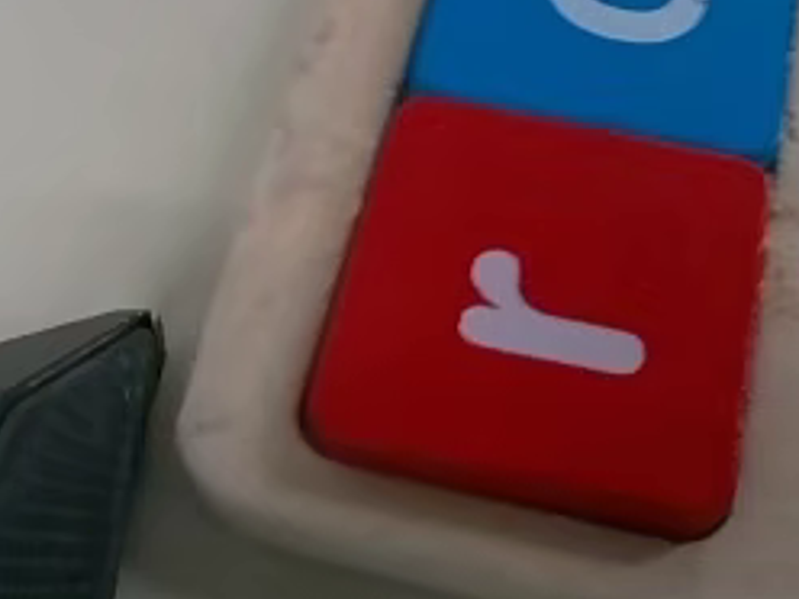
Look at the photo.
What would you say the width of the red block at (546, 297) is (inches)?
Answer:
1
